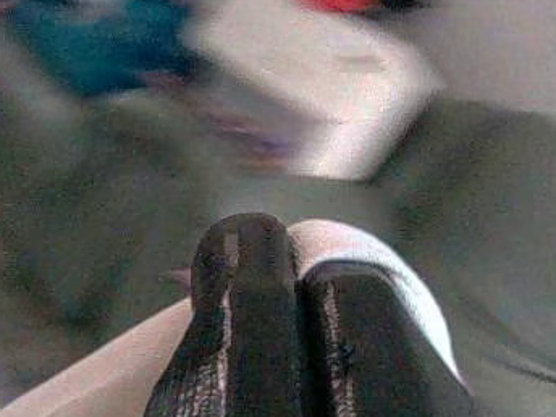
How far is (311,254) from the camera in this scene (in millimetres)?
90

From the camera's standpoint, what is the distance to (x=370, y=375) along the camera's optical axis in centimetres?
6.4

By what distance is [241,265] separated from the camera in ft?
0.264

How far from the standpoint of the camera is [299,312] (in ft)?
0.250

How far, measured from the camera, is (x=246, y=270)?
0.079m

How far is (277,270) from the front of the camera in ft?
0.265

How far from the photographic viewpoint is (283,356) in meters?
0.065

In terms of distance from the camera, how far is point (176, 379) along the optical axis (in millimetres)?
64

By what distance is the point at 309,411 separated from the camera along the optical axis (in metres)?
0.062

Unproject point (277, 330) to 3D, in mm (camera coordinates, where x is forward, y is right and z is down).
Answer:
(68, 0, 13)

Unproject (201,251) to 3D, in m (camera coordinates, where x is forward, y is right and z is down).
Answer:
(0.091, -0.011, 0.006)
